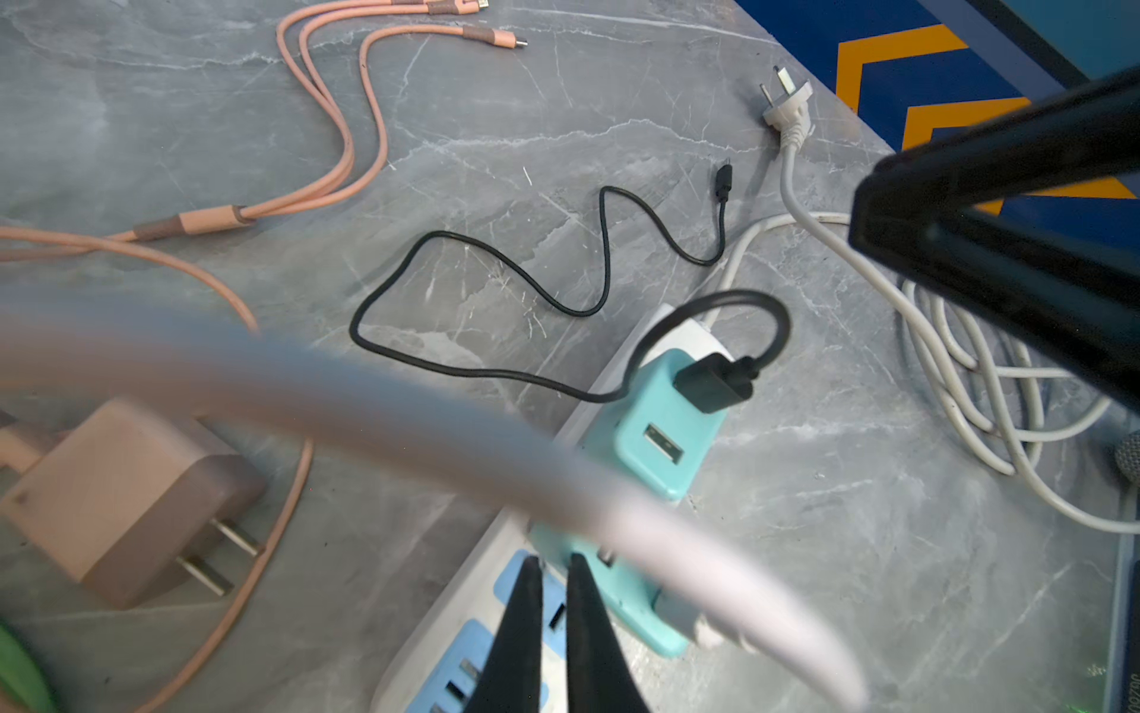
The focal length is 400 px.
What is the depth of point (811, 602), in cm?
18.9
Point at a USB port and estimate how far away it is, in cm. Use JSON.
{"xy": [655, 437], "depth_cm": 11.4}
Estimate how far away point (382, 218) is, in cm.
19.5
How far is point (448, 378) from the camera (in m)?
0.179
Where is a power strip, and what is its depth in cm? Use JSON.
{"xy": [429, 679], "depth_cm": 12.1}
